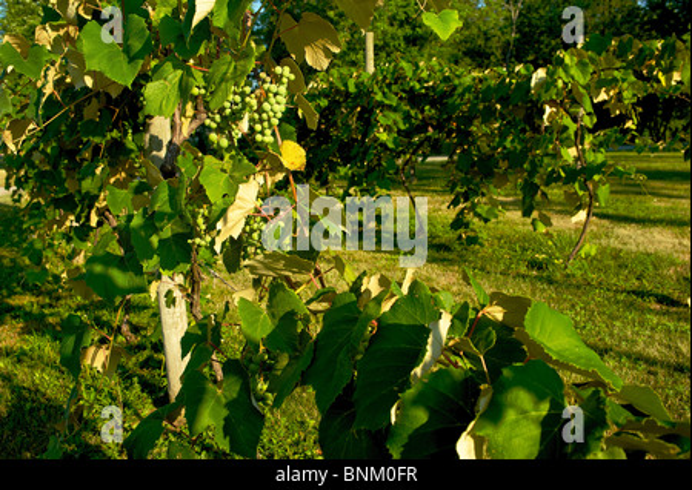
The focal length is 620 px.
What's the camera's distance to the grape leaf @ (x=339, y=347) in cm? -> 69.4
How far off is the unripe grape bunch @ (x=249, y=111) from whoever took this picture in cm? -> 89.0
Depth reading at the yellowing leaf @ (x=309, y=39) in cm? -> 87.4
